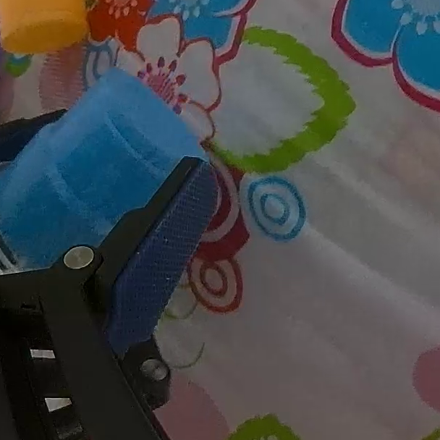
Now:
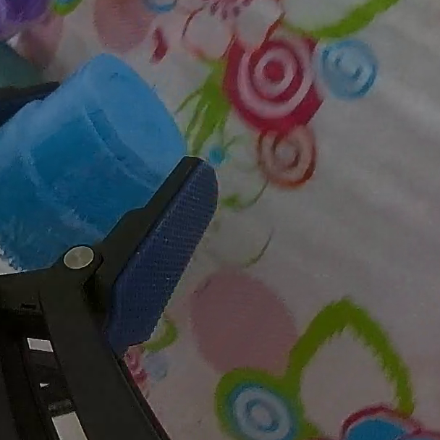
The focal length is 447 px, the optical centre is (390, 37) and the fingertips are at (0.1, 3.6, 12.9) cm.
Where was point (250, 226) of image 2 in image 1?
[184, 335]
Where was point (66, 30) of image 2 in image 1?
[16, 97]
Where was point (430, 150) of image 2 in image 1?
[356, 306]
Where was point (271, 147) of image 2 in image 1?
[200, 270]
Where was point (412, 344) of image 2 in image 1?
out of view
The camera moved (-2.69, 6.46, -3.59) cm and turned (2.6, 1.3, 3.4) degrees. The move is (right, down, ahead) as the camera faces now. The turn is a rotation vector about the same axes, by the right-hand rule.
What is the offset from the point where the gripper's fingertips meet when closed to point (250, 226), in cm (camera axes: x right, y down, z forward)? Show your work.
Same point in image 1: (184, 335)
Lens distortion: too large to triangulate
Depth by eye ≈ 18.2 cm
Right of the camera ≈ -6.4 cm
Down from the camera ≈ 8.6 cm
Offset = (right, down, depth) - fingertips = (-6.4, 8.6, 18.2) - (0.1, 3.6, 12.9) = (-6.5, 5.0, 5.3) cm
Between the fingers? no
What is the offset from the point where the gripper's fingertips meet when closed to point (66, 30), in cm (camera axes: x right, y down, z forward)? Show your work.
Same point in image 1: (16, 97)
Lens distortion: too large to triangulate
Depth by eye ≈ 23.8 cm
Right of the camera ≈ -21.4 cm
Down from the camera ≈ -0.5 cm
Offset = (right, down, depth) - fingertips = (-21.4, -0.5, 23.8) - (0.1, 3.6, 12.9) = (-21.5, -4.1, 10.9) cm
Between the fingers? no
